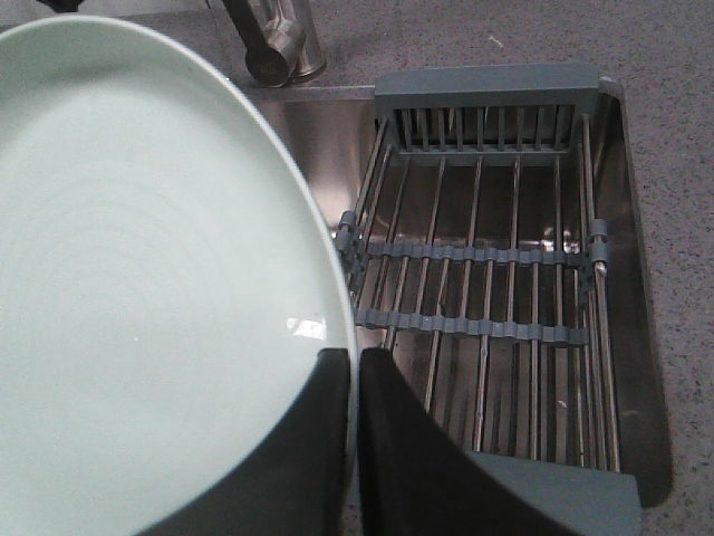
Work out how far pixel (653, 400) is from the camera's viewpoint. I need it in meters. roughly 0.295 m
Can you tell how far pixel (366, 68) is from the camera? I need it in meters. roughly 0.547 m
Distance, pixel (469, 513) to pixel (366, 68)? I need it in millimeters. roughly 529 mm
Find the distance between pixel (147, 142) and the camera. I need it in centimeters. roughly 16.3 cm
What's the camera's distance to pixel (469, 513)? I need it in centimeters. roughly 6.2 cm
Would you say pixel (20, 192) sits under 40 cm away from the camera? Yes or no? yes
